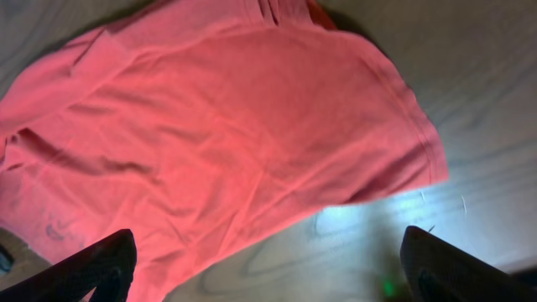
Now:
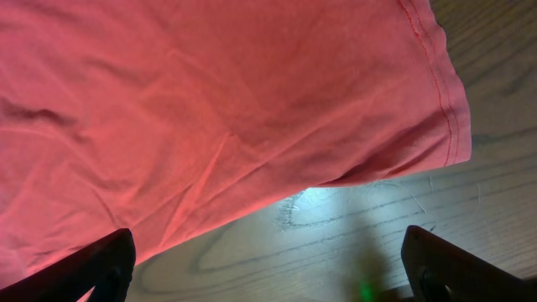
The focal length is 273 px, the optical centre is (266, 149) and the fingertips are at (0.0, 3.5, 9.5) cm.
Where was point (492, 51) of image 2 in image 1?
[452, 101]
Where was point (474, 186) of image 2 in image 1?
[459, 198]
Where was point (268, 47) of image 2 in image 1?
[286, 111]
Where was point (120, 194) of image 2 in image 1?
[185, 218]
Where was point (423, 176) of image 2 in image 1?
[416, 193]
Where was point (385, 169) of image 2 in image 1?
[383, 190]
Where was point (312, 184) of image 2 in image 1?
[329, 205]
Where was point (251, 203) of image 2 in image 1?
[284, 221]
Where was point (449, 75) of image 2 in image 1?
[422, 120]
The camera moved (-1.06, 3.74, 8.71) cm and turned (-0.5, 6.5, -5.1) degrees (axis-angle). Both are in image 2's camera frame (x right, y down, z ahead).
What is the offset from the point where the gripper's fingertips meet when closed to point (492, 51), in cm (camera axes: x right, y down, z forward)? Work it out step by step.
Match in image 1: (452, 101)
Lens distortion: small
With the camera's turn undone = (452, 101) rotated by (0.5, -6.5, 5.1) degrees = (413, 116)
Disparity in x = 413 - 492 = -79 px
Pixels from centre = 413 - 266 = 147 px
Depth = (focal length * move right - pixels from centre * move ahead) / disparity = (273 * (-1.06) - 147 * 8.71) / (-79) = (-289.38 - 1280.37) / (-79) = -1569.75 / (-79) = 19.9 cm
Right of the camera ≈ 16.7 cm
Down from the camera ≈ -7.3 cm
From the fingertips = (right, down, depth) - fingertips = (16.7, -7.3, 19.9) - (0.0, 3.5, 9.5) = (16.7, -10.8, 10.4) cm
Would the fingertips close on that exact spot? no
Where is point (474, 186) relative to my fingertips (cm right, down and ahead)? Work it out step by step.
Match in image 1: (459, 198)
Lens distortion: small
With the camera's turn undone = (459, 198) rotated by (0.5, -6.5, 5.1) degrees = (411, 207)
Disparity in x = 411 - 474 = -63 px
Pixels from centre = 411 - 266 = 145 px
Depth = (focal length * move right - pixels from centre * move ahead) / disparity = (273 * (-1.06) - 145 * 8.71) / (-63) = (-289.38 - 1262.95) / (-63) = -1552.33 / (-63) = 24.6 cm
Right of the camera ≈ 19.0 cm
Down from the camera ≈ 3.4 cm
From the fingertips = (right, down, depth) - fingertips = (19.0, 3.4, 24.6) - (0.0, 3.5, 9.5) = (19.0, -0.1, 15.1) cm
Would the fingertips close on that exact spot? no
